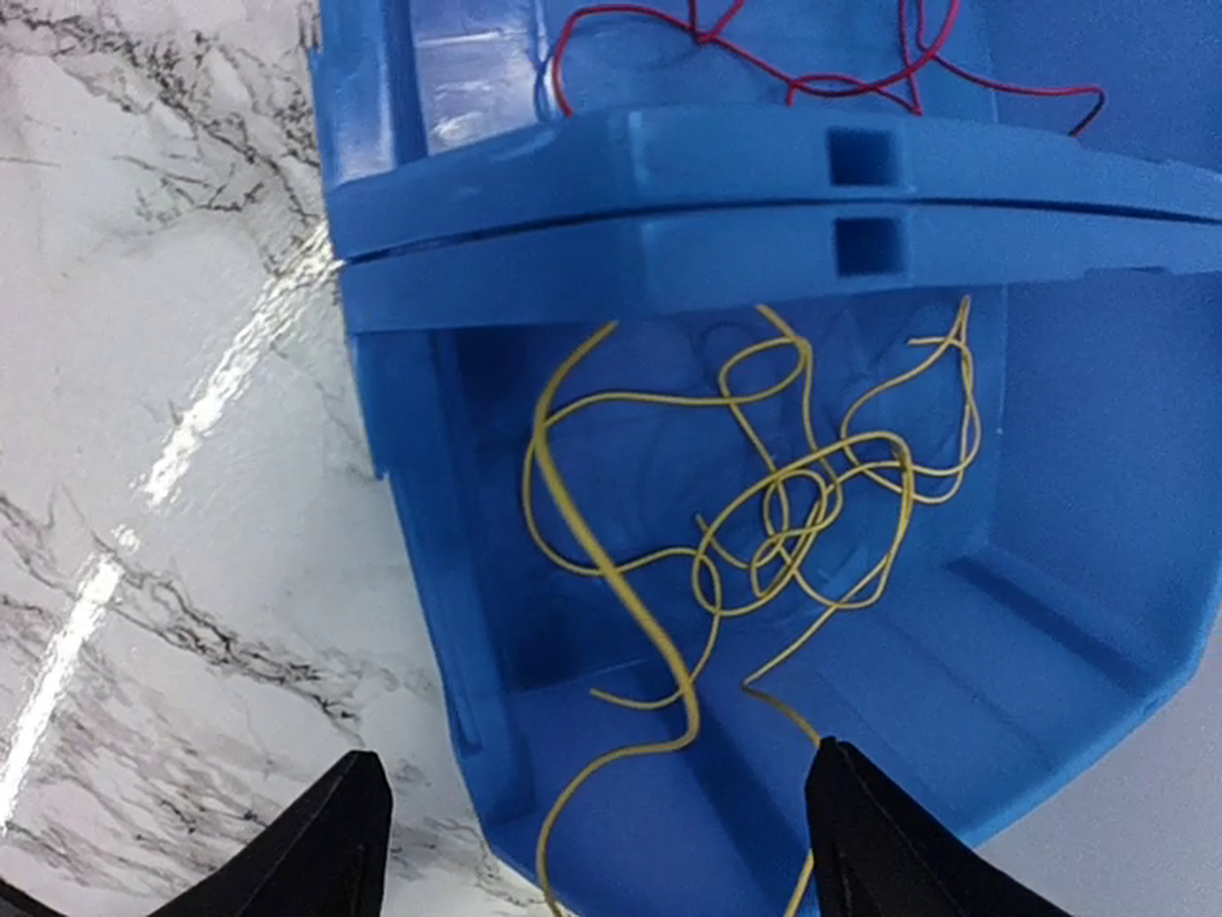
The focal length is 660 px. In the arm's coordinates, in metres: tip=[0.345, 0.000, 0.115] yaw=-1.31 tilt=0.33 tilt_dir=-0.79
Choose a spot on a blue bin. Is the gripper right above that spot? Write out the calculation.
Blue bin: at (1045, 612)
Where the gripper would land: (497, 542)
Offset right in the image ≈ 0.184 m
Offset up in the image ≈ -0.037 m
Image right, in the arm's axes = (cos(yaw), sin(yaw)) = (cos(-1.31), sin(-1.31)) = (0.258, -0.966)
Image up, in the arm's axes = (-sin(yaw), cos(yaw)) = (0.966, 0.258)
Move = offset right · image right + offset up · image up = 0.184 · (0.258, -0.966) + (-0.037) · (0.966, 0.258) = (0.012, -0.187) m
New position = tip + move = (0.345, 0.000) + (0.012, -0.187) = (0.357, -0.187) m
Distance to move = √(0.012² + (-0.187)²) = 0.187 m
Lined up (within 0.02 m)? 0.187 ≥ 0.02, so no
